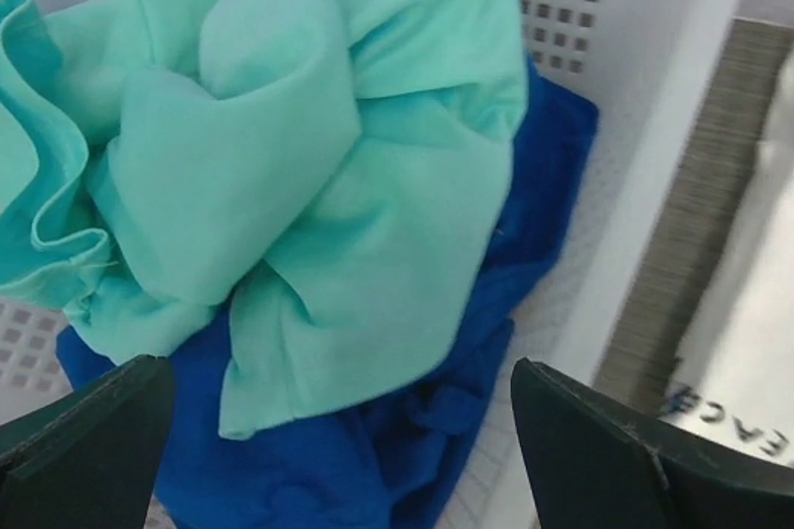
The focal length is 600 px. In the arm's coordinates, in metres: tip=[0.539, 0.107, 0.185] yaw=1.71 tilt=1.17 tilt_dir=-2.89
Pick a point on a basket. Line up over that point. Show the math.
Basket: at (628, 8)
Where the gripper would land: (379, 394)
Gap right in the picture ≈ 0.104 m
Gap up in the picture ≈ 0.162 m
Picture right, in the arm's axes = (cos(yaw), sin(yaw)) = (cos(1.71), sin(1.71)) = (-0.139, 0.990)
Picture up, in the arm's axes = (-sin(yaw), cos(yaw)) = (-0.990, -0.139)
Move = gap right × picture right + gap up × picture up = 0.104 × (-0.139, 0.990) + 0.162 × (-0.990, -0.139) = (-0.175, 0.080) m
New position = tip + move = (0.539, 0.107) + (-0.175, 0.080) = (0.364, 0.187) m
Length of the move = √((-0.175)² + 0.080²) = 0.192 m
Lined up already (within 0.02 m)? 0.192 ≥ 0.02, so no
